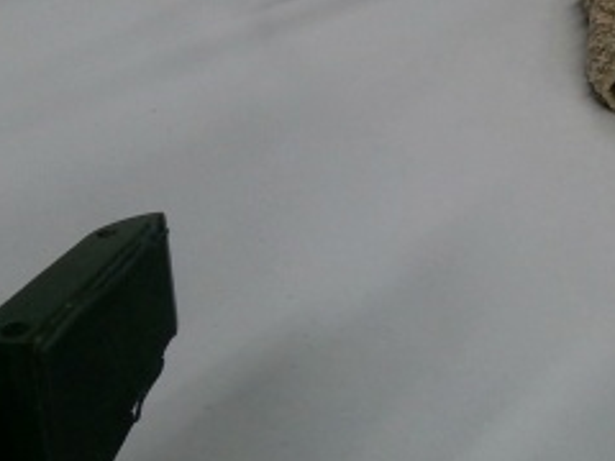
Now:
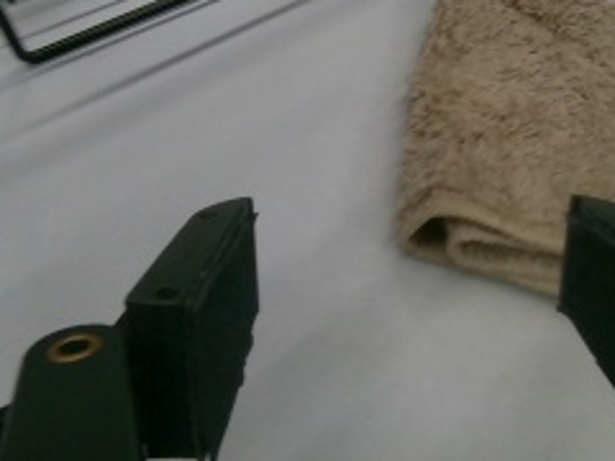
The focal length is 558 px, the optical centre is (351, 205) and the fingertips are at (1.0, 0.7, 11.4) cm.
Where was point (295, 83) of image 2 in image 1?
out of view
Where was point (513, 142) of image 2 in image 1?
out of view
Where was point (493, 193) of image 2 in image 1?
out of view
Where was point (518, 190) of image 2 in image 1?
out of view
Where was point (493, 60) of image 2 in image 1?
out of view
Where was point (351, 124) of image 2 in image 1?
[535, 18]
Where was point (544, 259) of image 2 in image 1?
out of view
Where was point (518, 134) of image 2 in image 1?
out of view
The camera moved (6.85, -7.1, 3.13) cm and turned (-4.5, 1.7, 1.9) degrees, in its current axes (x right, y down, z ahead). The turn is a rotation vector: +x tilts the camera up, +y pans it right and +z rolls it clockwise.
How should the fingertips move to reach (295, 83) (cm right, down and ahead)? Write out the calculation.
Same point in image 1: out of view, so can't triangulate
Estimated depth ≈ 20.6 cm
Right of the camera = (x - centre x) × depth / focal length = (295 - 351) × 20.6 / 558 = -2.1 cm
Down from the camera = (y - centre y) × depth / focal length = (83 - 205) × 20.6 / 558 = -4.5 cm
From the fingertips = (right, down, depth) - fingertips = (-2.1, -4.5, 20.6) - (1.0, 0.7, 11.4) = (-3.1, -5.2, 9.2) cm
Between the fingers? no
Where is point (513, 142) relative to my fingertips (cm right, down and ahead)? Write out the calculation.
Same point in image 1: out of view, so can't triangulate
Estimated depth ≈ 18.1 cm
Right of the camera = (x - centre x) × depth / focal length = (513 - 351) × 18.1 / 558 = 5.3 cm
Down from the camera = (y - centre y) × depth / focal length = (142 - 205) × 18.1 / 558 = -2.0 cm
From the fingertips = (right, down, depth) - fingertips = (5.3, -2.0, 18.1) - (1.0, 0.7, 11.4) = (4.3, -2.7, 6.7) cm
Between the fingers? no
